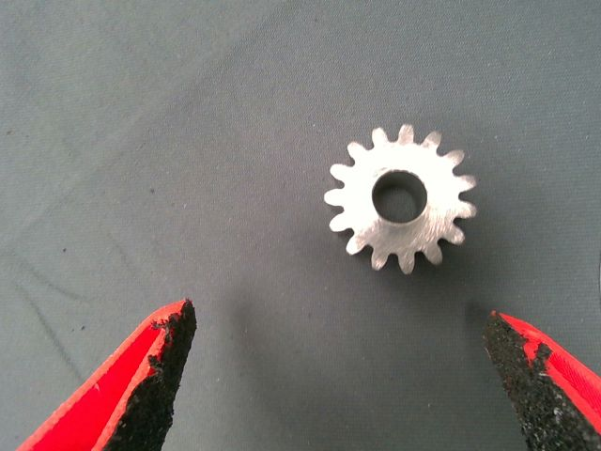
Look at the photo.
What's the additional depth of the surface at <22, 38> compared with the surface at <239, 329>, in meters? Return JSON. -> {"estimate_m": 0.020}
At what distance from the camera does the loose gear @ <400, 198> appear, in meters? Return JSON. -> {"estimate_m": 0.122}
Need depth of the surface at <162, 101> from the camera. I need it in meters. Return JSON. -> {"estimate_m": 0.137}
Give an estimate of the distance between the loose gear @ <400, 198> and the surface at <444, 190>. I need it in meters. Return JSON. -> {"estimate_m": 0.021}
